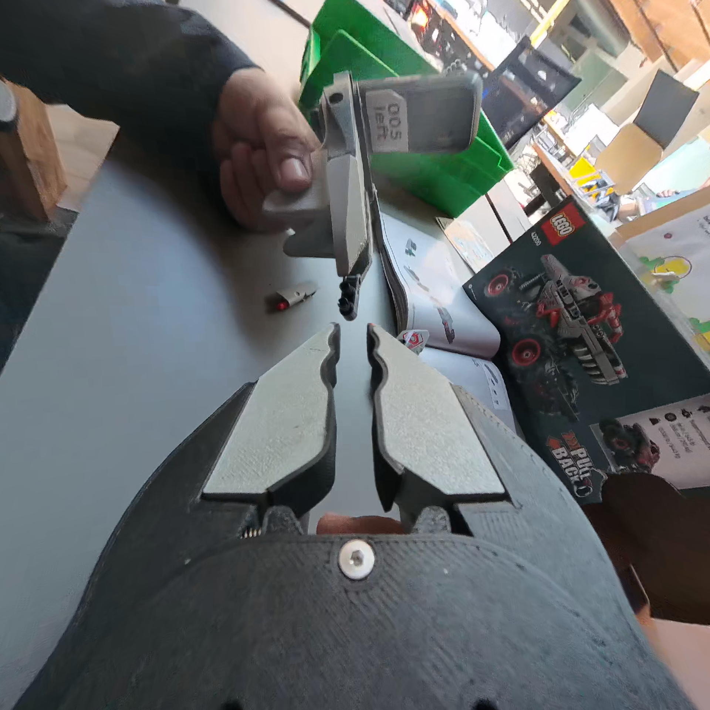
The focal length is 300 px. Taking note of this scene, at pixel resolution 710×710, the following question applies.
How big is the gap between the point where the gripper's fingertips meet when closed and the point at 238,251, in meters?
0.136

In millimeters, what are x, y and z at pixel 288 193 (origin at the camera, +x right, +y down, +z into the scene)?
(-39, -95, 174)

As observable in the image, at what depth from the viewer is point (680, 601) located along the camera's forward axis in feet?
0.795

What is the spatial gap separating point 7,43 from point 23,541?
0.299 meters

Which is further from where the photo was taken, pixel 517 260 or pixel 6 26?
pixel 517 260

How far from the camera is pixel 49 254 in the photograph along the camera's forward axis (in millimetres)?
346

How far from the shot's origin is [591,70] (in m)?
4.708

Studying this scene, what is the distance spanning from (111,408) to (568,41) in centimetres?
748.4

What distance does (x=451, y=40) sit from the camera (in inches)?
125.22

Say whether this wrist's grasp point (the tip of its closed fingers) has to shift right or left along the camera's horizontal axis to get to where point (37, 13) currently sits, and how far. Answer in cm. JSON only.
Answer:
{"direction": "left", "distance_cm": 19.4}

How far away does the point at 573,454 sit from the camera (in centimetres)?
26.2

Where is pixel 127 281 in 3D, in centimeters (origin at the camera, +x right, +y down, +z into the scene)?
(-13.6, -4.4, 17.7)

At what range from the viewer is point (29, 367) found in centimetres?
13.6

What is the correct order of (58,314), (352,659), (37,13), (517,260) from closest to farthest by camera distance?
(352,659), (58,314), (37,13), (517,260)

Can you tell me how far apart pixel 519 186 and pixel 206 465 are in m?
4.327

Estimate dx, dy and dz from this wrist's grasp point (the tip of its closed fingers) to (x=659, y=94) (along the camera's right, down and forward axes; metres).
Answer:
(1.450, -1.224, 1.265)

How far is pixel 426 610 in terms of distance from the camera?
0.145 ft

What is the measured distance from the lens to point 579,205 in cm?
27.7

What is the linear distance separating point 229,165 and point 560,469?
1.205ft

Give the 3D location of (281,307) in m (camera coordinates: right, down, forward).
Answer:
(-0.054, -0.035, 0.219)

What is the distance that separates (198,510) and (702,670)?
1.533 feet

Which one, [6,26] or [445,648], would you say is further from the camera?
[6,26]

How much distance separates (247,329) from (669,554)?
364 mm

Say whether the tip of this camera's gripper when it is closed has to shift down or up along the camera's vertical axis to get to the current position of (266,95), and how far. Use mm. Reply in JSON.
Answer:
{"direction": "up", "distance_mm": 149}

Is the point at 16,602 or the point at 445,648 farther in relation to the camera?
the point at 16,602

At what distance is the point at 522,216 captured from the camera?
729 millimetres

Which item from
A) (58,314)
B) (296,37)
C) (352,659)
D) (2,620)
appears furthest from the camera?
(296,37)
